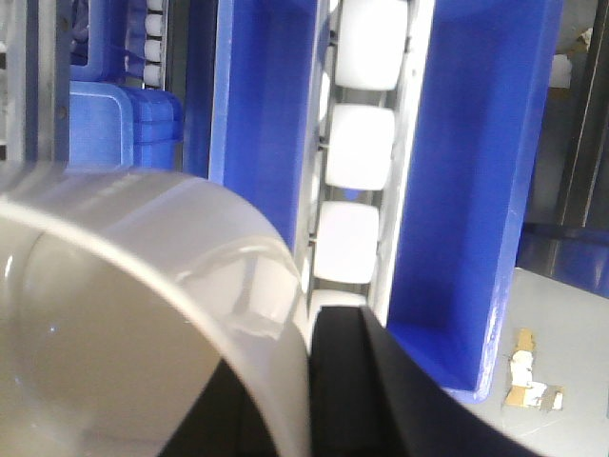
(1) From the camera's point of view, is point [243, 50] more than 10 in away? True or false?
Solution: true
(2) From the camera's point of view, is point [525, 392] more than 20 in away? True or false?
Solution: true
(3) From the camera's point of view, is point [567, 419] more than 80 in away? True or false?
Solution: false
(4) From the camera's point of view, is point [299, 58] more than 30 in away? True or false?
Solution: false
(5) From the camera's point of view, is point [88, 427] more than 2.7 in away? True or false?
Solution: true
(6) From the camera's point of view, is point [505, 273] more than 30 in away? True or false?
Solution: false
